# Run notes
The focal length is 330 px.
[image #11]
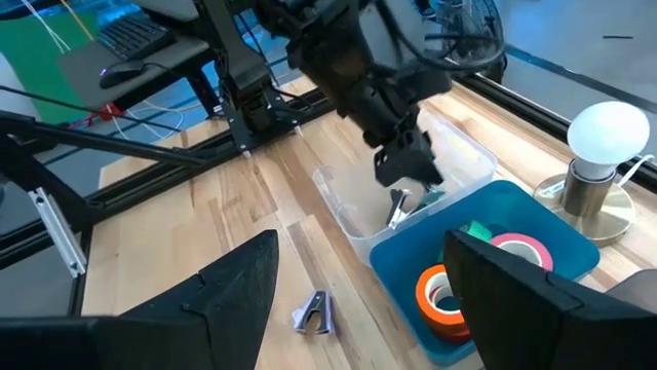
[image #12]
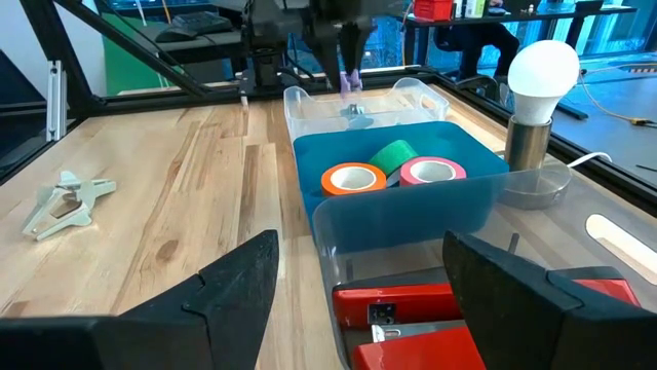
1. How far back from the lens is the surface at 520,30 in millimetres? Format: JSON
{"result_mm": 3313}
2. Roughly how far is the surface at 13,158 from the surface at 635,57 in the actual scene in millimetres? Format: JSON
{"result_mm": 5582}
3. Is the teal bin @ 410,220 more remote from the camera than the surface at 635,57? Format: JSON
{"result": false}
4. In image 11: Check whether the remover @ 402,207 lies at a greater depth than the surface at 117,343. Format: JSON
{"result": true}
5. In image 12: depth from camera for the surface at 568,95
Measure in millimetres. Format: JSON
{"result_mm": 3239}
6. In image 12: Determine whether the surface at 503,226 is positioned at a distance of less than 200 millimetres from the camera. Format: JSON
{"result": false}
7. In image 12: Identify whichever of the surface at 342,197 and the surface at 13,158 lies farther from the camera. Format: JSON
{"result": "surface at 13,158"}
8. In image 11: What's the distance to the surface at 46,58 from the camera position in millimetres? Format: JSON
{"result_mm": 2524}
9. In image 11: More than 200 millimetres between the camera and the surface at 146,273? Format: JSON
{"result": true}
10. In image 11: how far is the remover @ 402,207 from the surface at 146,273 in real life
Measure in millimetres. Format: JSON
{"result_mm": 392}
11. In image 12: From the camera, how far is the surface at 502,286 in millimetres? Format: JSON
{"result_mm": 75}
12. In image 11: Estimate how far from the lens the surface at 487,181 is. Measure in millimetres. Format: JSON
{"result_mm": 396}
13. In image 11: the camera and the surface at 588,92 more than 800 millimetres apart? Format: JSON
{"result": true}
